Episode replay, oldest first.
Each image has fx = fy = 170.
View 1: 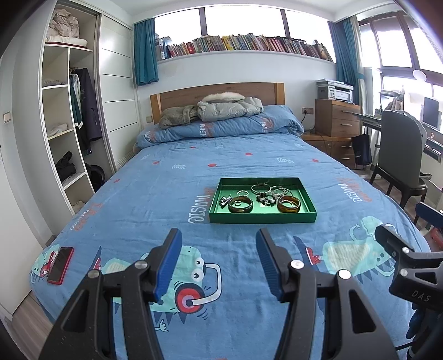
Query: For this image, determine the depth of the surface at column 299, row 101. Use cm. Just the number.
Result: 176.7
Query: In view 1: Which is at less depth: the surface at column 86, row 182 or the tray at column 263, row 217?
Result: tray at column 263, row 217
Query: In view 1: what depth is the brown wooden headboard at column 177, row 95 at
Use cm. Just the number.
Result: 173.2
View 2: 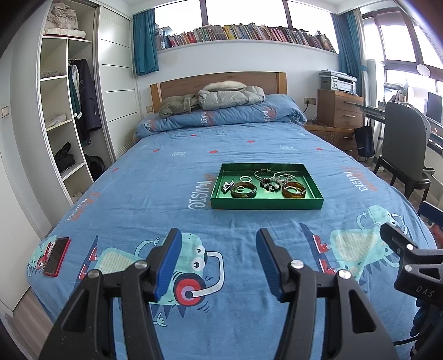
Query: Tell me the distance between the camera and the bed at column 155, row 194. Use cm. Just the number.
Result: 54.3
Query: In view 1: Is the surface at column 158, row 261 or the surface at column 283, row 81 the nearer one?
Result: surface at column 158, row 261
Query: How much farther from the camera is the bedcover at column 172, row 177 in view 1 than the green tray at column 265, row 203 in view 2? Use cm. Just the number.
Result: 36.1
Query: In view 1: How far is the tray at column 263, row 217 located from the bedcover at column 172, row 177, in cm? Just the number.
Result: 49.5
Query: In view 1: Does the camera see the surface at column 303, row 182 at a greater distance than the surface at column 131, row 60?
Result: no
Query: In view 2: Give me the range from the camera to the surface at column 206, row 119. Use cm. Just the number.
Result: 137.9
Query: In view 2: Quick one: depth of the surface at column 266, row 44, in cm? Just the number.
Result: 140.7
